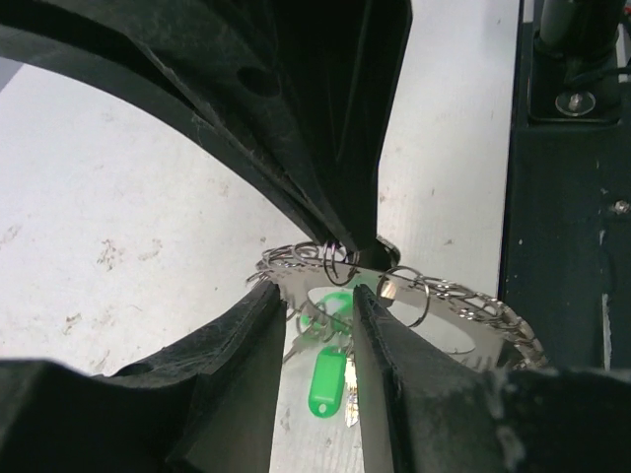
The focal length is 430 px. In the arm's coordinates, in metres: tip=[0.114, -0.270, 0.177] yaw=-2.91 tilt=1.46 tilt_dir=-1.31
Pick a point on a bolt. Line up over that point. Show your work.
Bolt: at (575, 99)
Spot straight below the gripper: (315, 290)
Error right in the picture ~ 0.183 m
Error up in the picture ~ 0.235 m
Picture right, in the arm's axes = (cos(yaw), sin(yaw)) = (cos(-2.91), sin(-2.91)) = (-0.973, -0.230)
Picture up, in the arm's axes = (-sin(yaw), cos(yaw)) = (0.230, -0.973)
Move = error right * picture right + error up * picture up = 0.183 * (-0.973, -0.230) + 0.235 * (0.230, -0.973) = (-0.124, -0.271) m
Goal = tip + move = (0.114, -0.270) + (-0.124, -0.271) = (-0.010, -0.541) m
Distance to move = sqrt((-0.124)**2 + (-0.271)**2) = 0.298 m
Lined up before the move (within 0.02 m)? 0.298 >= 0.02, so no
